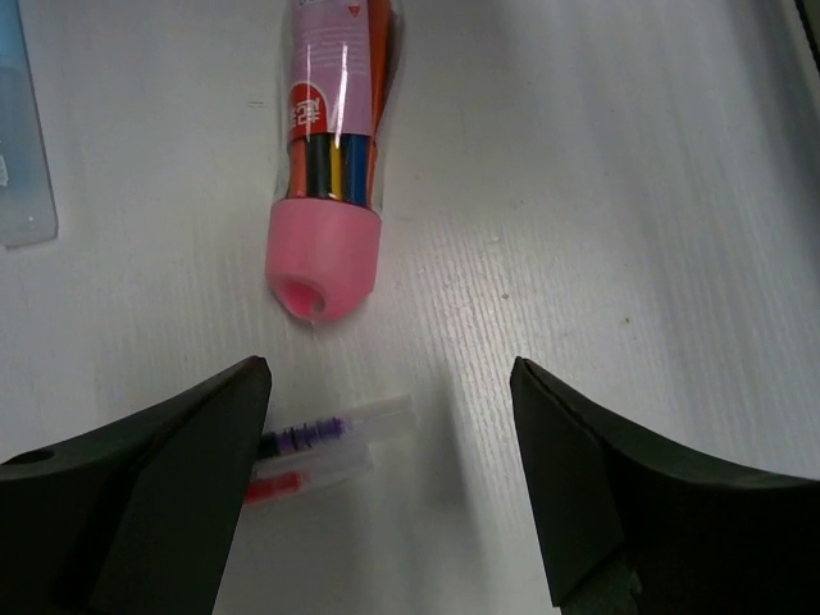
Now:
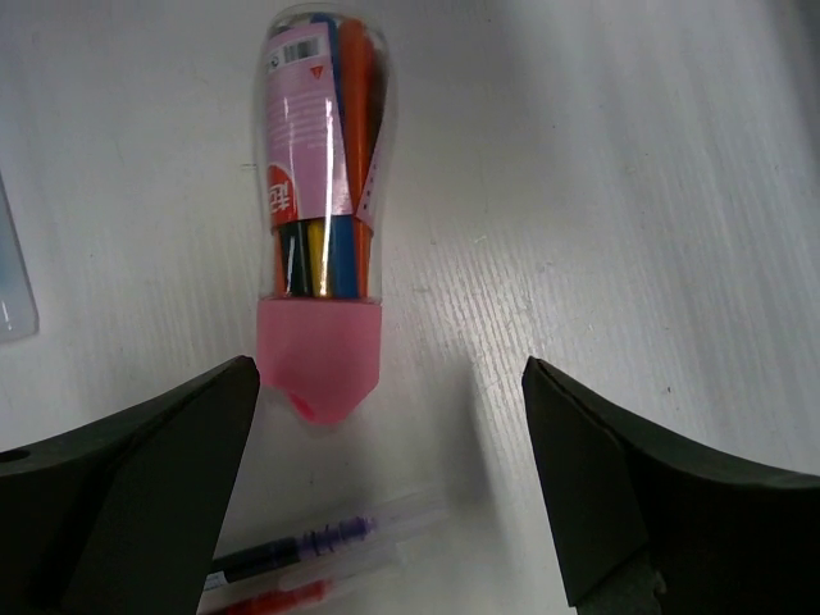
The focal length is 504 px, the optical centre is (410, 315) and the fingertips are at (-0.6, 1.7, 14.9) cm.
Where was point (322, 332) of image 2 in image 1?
[332, 229]
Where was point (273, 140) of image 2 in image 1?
[304, 63]
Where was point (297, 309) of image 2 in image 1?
[313, 207]
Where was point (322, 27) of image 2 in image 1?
out of view
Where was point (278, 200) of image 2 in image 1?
[308, 113]
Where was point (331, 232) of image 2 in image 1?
[349, 147]
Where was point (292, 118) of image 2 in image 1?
[327, 45]
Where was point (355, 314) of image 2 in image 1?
[361, 218]
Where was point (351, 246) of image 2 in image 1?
[364, 161]
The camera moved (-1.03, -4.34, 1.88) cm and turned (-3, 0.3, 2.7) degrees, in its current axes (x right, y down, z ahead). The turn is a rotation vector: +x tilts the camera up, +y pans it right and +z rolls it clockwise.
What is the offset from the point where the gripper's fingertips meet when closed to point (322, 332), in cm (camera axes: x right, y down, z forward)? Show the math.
In image 1: (332, 229)
Lens distortion: small
Without the rotation = (332, 229) rotated by (3, -0.3, -2.7) degrees = (324, 205)
Disparity in y = 205 - 332 = -127 px
Pixels from centre = 205 - 315 = -110 px
Depth = (focal length × move down - pixels from centre × move ahead) / disparity = (504 × (-4.34) - (-110) × 1.88) / (-127) = (-2187.36 - (-206.8)) / (-127) = -1980.56 / (-127) = 15.6 cm
Right of the camera = (x - centre x) × depth / focal length = (322 - 410) × 15.6 / 504 = -2.7 cm
Down from the camera = (y - centre y) × depth / focal length = (332 - 315) × 15.6 / 504 = 0.5 cm
Offset = (right, down, depth) - fingertips = (-2.7, 0.5, 15.6) - (-0.6, 1.7, 14.9) = (-2.1, -1.2, 0.7) cm
Between the fingers? maybe
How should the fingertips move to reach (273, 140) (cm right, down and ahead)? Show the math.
In image 1: (304, 63)
Lens distortion: small
Without the rotation = (304, 63) rotated by (3, -0.3, -2.7) degrees = (285, 34)
Disparity in y = 34 - 140 = -106 px
Pixels from centre = 34 - 315 = -281 px
Depth = (focal length × move down - pixels from centre × move ahead) / disparity = (504 × (-4.34) - (-281) × 1.88) / (-106) = (-2187.36 - (-528.28)) / (-106) = -1659.08 / (-106) = 15.7 cm
Right of the camera = (x - centre x) × depth / focal length = (273 - 410) × 15.7 / 504 = -4.3 cm
Down from the camera = (y - centre y) × depth / focal length = (140 - 315) × 15.7 / 504 = -5.5 cm
Offset = (right, down, depth) - fingertips = (-4.3, -5.5, 15.7) - (-0.6, 1.7, 14.9) = (-3.7, -7.2, 0.8) cm
Between the fingers? no
